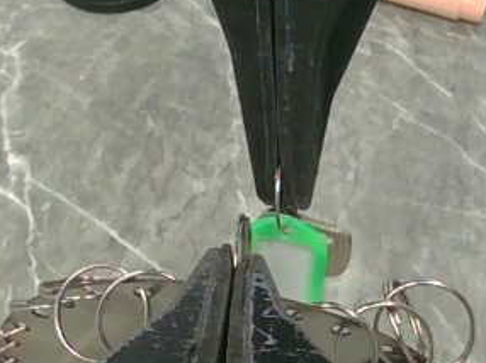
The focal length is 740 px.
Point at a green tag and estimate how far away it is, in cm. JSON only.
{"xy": [288, 241], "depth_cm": 17.1}
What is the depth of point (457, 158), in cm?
54.5
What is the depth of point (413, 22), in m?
0.664
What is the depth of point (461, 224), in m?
0.501
